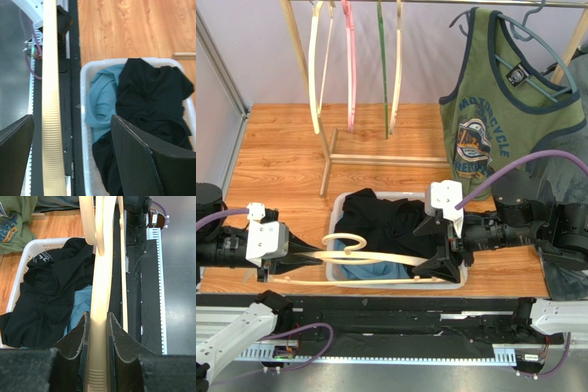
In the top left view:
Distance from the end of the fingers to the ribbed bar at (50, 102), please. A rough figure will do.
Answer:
around 1 in
